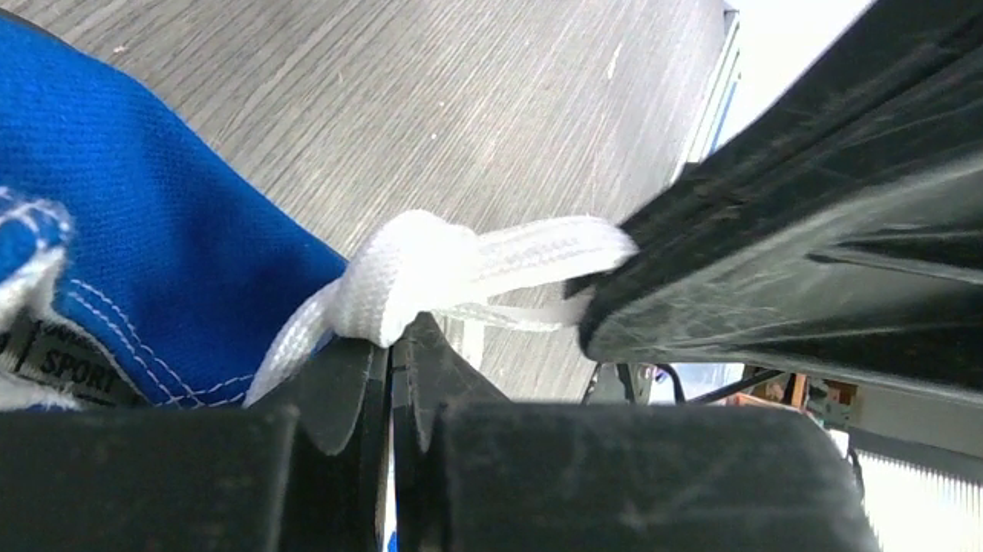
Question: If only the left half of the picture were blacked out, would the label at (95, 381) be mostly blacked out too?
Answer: yes

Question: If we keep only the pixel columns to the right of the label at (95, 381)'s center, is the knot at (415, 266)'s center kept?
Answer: yes

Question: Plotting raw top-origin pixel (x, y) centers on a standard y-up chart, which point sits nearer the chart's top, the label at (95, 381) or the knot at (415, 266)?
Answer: the label

